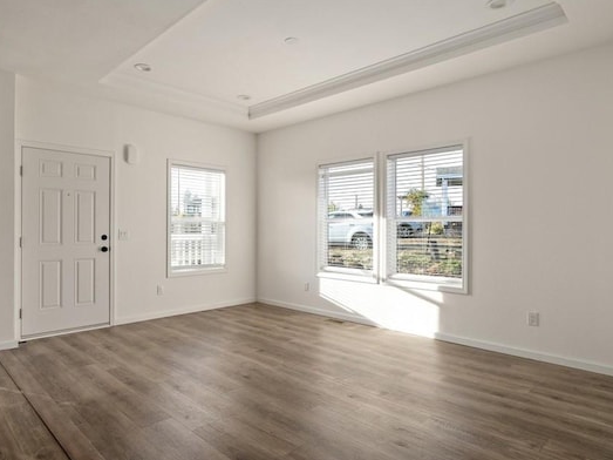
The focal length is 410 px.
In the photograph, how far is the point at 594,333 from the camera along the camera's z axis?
3606 millimetres

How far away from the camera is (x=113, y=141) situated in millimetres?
4956

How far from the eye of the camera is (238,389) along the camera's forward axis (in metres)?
3.08

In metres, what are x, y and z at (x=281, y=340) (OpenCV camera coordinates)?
(-0.27, 1.19, 4.40)

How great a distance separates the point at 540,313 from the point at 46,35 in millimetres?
4939

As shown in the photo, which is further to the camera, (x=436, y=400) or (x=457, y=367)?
(x=457, y=367)

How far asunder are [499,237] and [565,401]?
63.7 inches

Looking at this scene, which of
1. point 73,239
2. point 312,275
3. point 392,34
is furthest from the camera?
point 312,275

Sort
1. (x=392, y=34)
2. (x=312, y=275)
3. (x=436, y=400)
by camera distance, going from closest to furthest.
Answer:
(x=436, y=400) < (x=392, y=34) < (x=312, y=275)

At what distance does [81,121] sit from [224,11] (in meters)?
2.62

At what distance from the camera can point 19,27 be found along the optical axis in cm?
312

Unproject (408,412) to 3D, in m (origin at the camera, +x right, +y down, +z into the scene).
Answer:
(0.67, 1.20, 2.74)

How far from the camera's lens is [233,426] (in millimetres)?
2496

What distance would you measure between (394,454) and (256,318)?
3397 millimetres

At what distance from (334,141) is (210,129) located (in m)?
1.87

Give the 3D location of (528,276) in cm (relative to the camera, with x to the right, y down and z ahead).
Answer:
(207, 44, 396)

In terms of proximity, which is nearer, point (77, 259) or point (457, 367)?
point (457, 367)

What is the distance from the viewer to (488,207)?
421 centimetres

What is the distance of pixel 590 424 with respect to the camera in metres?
2.65

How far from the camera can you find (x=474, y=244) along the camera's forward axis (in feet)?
14.1

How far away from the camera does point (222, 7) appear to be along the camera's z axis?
3002 millimetres

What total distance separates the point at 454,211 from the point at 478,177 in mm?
435

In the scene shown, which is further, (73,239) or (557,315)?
(73,239)
